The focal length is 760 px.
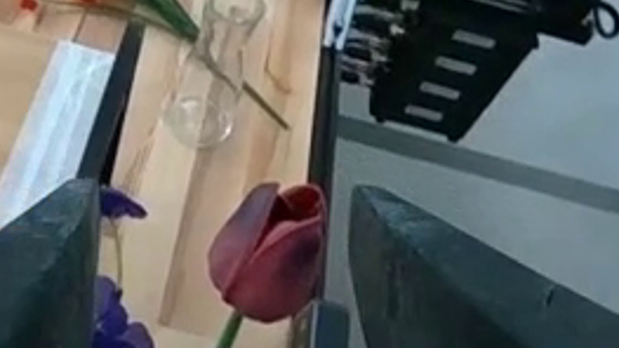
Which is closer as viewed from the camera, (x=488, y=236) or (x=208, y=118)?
(x=208, y=118)

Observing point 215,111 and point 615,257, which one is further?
point 615,257

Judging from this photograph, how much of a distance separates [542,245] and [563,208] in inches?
5.49

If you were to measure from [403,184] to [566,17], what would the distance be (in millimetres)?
1027

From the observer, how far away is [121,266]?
557mm

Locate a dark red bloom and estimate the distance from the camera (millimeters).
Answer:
(271, 248), 241 millimeters

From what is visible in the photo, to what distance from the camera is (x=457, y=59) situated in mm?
880

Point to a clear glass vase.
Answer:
[217, 64]

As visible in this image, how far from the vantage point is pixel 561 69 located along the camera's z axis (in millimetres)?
2242

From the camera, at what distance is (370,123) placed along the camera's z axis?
1916 millimetres

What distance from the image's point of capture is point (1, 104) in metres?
0.423

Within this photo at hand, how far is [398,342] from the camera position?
0.320ft

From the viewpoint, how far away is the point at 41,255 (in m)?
0.077

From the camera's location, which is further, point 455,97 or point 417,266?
point 455,97

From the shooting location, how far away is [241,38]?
715 mm

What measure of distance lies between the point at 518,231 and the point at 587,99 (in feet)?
1.773

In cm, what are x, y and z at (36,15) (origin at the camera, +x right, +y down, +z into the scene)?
(-25.0, -14.5, 66.0)

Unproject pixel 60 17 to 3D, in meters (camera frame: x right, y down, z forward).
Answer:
(-0.229, -0.143, 0.666)

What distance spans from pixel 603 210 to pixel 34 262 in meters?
2.039
